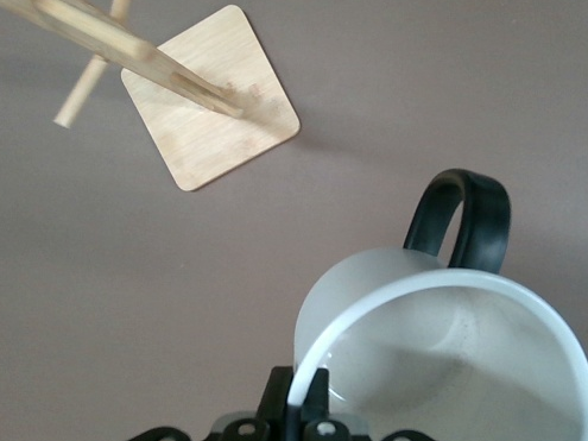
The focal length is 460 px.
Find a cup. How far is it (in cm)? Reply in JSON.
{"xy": [454, 354], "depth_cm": 19.3}
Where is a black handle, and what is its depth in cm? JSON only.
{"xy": [485, 221], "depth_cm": 12.8}
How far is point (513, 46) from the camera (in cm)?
50.3
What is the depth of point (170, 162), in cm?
53.5
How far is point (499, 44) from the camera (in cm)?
50.4
